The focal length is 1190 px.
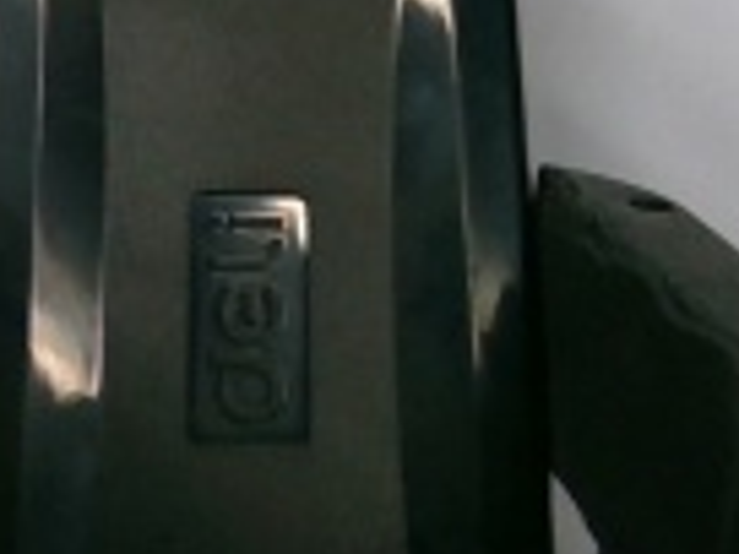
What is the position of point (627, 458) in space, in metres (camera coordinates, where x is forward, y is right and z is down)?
(0.080, 0.016, 0.011)

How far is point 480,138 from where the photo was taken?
3.41 inches

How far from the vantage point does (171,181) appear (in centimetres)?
8.1

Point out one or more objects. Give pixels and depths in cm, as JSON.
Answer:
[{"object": "black eraser block", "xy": [247, 219], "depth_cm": 8.2}]

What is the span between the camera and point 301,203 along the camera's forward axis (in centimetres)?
8.3

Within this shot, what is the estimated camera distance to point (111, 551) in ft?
0.250

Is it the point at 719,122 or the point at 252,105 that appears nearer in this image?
the point at 252,105

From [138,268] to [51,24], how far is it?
0.019 metres

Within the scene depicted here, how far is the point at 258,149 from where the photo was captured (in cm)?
8.3

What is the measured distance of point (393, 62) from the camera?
0.281ft

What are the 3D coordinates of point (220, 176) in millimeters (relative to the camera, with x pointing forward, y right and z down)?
(82, -10, -7)

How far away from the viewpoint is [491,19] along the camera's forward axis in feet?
0.288

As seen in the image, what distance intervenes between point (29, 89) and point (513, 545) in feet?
0.147

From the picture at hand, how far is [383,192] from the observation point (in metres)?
0.085

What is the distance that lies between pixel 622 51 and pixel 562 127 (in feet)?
0.040

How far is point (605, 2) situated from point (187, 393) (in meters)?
0.089
